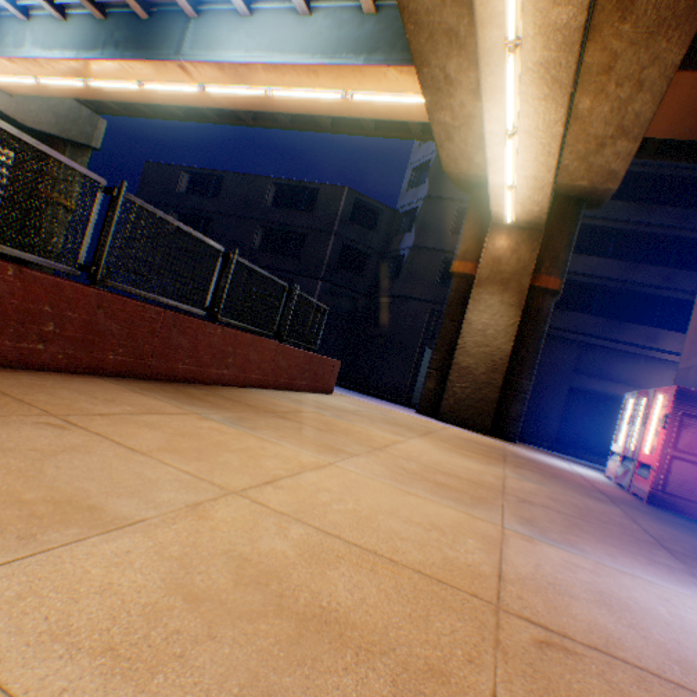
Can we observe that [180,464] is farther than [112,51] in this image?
No

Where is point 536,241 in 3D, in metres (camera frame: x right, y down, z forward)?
(5.44, -3.06, 12.79)

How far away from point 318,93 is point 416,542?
12.4 m

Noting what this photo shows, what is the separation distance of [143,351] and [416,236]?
22.4 meters

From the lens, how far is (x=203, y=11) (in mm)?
12305

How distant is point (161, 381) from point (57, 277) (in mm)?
1928

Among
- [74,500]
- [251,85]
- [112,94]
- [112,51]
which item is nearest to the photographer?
[74,500]

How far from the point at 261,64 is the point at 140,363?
31.1ft

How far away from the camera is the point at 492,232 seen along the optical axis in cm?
1325

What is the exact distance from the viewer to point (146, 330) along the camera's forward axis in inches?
218

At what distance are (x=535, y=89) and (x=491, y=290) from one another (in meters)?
6.22

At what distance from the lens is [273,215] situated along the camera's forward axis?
96.3 feet

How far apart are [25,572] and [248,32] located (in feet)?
45.0

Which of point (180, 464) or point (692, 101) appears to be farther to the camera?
point (692, 101)

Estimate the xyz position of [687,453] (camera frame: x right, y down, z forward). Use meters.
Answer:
(5.55, 1.73, 7.17)

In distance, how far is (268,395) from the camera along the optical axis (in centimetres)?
765

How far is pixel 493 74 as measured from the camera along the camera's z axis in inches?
293

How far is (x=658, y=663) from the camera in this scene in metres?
1.88

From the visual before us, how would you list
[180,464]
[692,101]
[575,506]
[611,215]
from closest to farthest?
1. [180,464]
2. [575,506]
3. [692,101]
4. [611,215]

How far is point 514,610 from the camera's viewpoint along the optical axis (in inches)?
78.9

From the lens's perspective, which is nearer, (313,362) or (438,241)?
(313,362)

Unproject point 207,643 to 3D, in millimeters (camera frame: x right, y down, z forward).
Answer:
(-404, 847, 1259)

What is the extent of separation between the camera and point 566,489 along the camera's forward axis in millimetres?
6278
